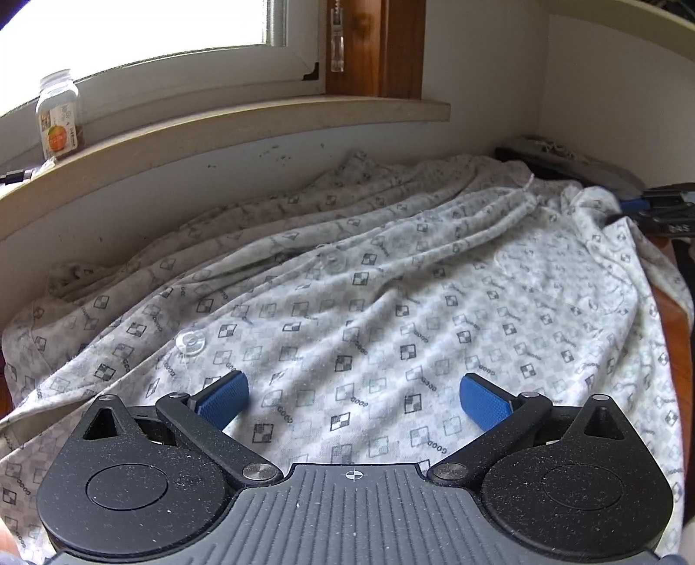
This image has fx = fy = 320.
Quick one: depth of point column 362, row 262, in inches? 9.0 in
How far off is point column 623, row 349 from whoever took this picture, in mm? 170 mm
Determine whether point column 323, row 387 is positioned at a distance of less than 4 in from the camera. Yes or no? no
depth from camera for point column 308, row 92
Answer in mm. 374 mm
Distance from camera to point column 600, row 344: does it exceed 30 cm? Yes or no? no
